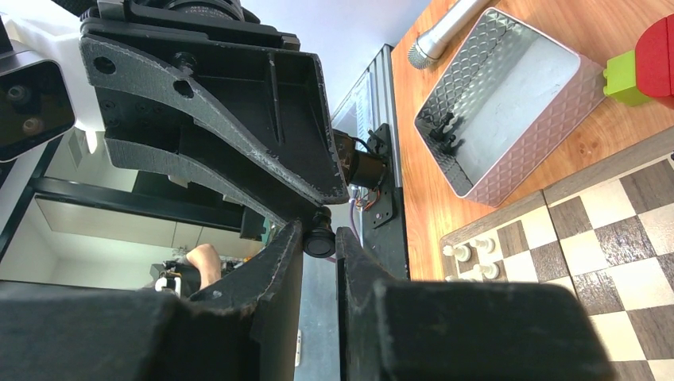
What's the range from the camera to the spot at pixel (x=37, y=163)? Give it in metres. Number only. 3.695
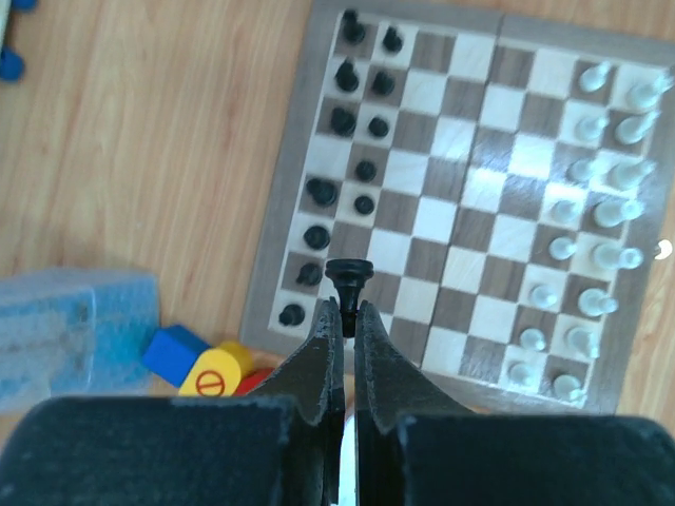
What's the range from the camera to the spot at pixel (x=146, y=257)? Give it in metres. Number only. 0.401
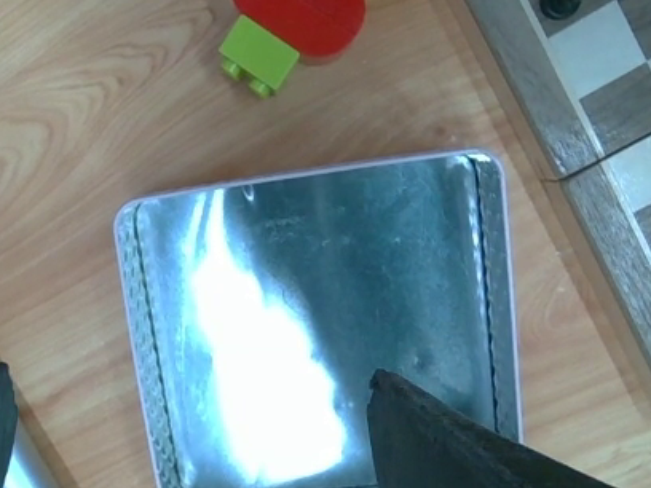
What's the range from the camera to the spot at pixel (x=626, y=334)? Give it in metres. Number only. 0.357
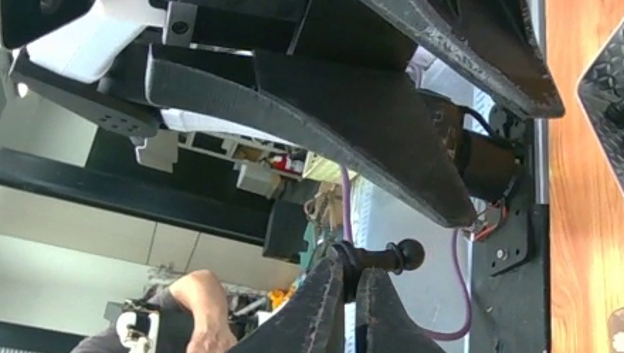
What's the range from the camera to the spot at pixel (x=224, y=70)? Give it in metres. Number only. 0.215
